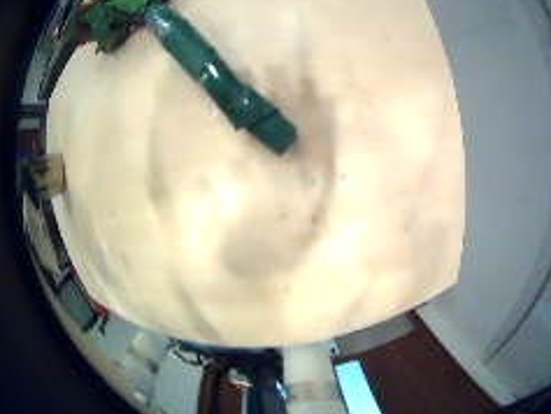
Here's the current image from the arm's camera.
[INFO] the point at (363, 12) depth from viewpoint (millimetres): 115
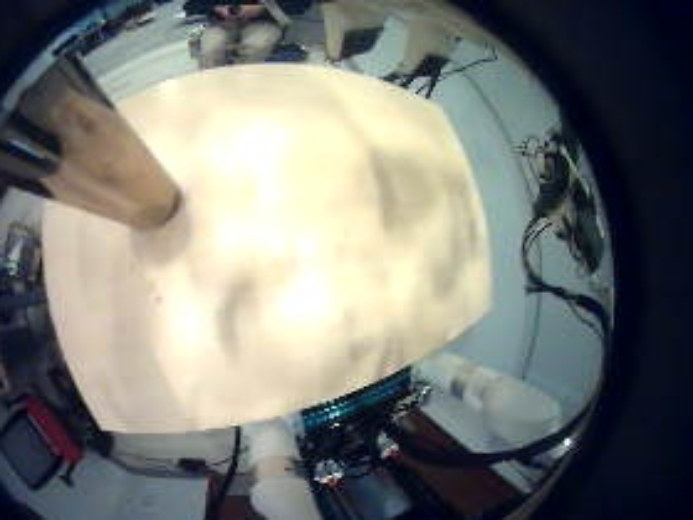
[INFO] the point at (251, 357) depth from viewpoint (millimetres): 244
